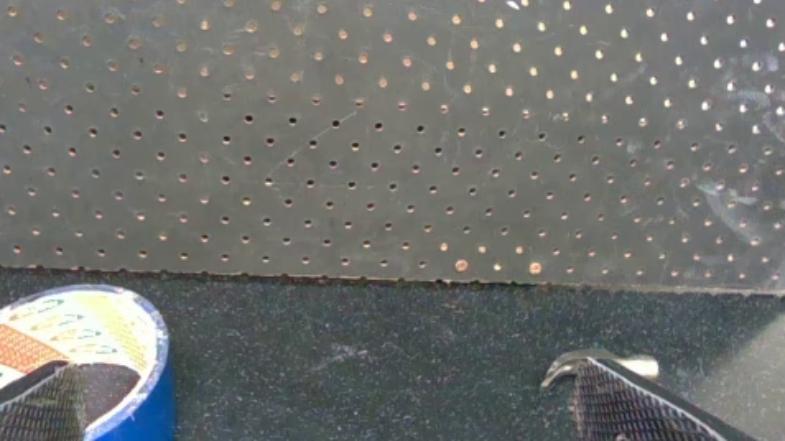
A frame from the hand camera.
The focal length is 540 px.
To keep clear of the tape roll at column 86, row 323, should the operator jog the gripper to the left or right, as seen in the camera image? right
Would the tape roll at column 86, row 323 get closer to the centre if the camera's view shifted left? yes
